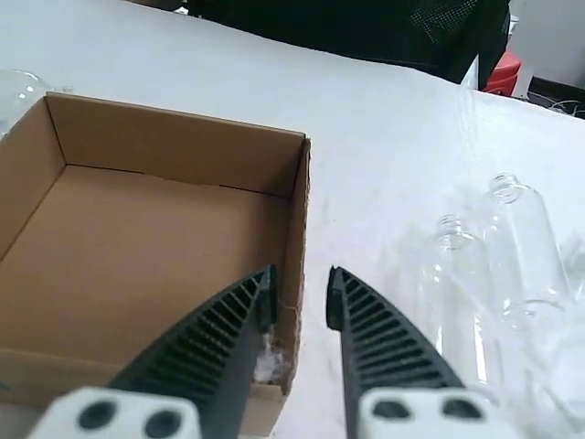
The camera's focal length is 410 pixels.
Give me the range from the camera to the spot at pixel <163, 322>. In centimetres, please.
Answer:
approx. 21.5 centimetres
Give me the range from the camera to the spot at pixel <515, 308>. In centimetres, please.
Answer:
approx. 25.5 centimetres
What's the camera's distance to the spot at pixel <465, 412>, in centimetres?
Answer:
approx. 7.3 centimetres
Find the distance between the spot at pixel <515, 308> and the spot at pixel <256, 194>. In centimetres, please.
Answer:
approx. 18.1 centimetres
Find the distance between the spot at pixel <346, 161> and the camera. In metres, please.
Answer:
approx. 0.321 metres
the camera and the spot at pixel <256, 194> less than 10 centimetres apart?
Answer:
no
